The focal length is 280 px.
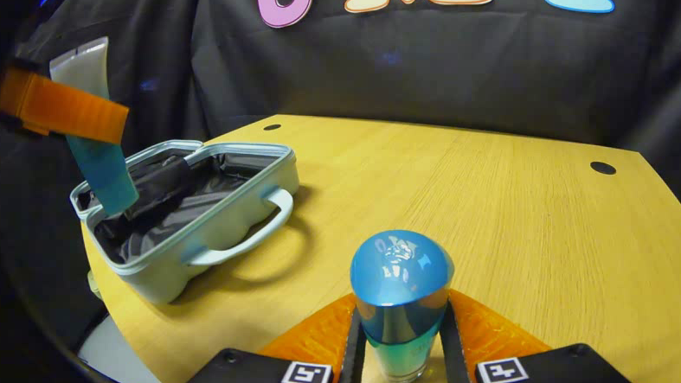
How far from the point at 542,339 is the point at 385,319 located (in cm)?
20.8

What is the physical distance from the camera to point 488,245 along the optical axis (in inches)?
11.67

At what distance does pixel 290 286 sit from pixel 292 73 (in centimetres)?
77.6

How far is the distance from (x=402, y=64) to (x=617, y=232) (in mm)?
646

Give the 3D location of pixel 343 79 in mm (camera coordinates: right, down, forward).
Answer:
(-5, -368, 749)

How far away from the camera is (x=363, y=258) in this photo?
0.10 metres

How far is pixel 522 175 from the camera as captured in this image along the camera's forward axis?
416mm

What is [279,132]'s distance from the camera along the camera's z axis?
788 millimetres

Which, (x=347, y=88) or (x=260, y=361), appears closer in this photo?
(x=260, y=361)

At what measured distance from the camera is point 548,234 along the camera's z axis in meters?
0.28

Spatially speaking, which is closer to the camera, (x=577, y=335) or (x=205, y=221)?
(x=577, y=335)

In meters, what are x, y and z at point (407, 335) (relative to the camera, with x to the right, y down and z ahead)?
(0.024, 0.068, 0.099)

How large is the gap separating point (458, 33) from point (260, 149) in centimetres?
53.7

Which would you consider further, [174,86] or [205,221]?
[174,86]

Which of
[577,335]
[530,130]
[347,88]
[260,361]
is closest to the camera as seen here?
[260,361]

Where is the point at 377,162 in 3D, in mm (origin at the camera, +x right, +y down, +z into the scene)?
(73, -65, 539)

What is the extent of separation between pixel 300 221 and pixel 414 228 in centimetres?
16.2

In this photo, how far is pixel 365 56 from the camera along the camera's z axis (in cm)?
67.2

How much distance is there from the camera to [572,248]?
0.816ft

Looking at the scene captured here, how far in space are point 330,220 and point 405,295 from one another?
31.0 cm

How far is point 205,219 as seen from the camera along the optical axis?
298 mm

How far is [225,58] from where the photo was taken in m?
0.94

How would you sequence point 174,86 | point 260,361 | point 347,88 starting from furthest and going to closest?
point 174,86 > point 347,88 > point 260,361
